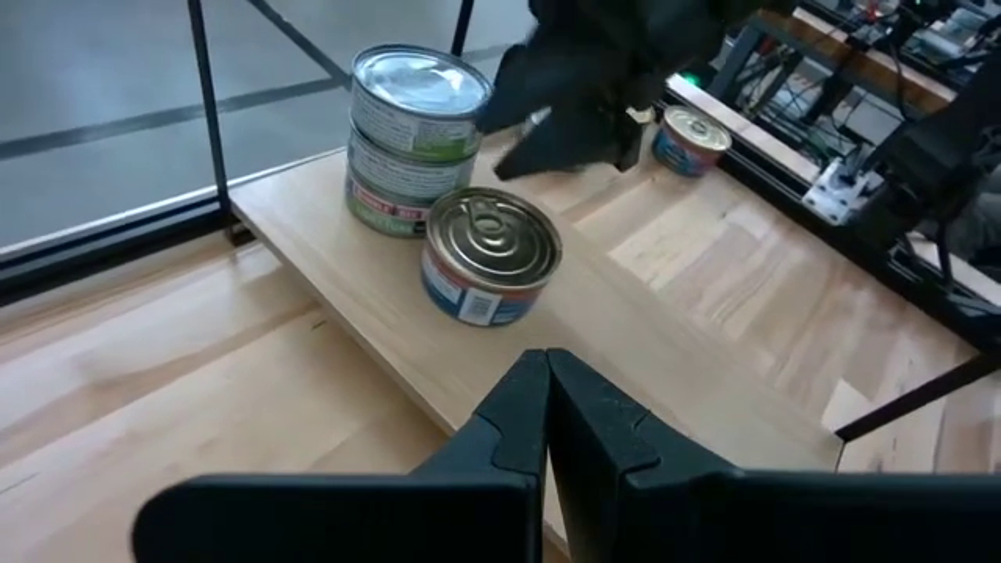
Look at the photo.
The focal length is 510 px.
depth from camera for the tin near 491,255
(in inches) Number only.
Answer:
11.8
How much is the width of the tin near 491,255, in inches? Number only.
Answer:
3.0
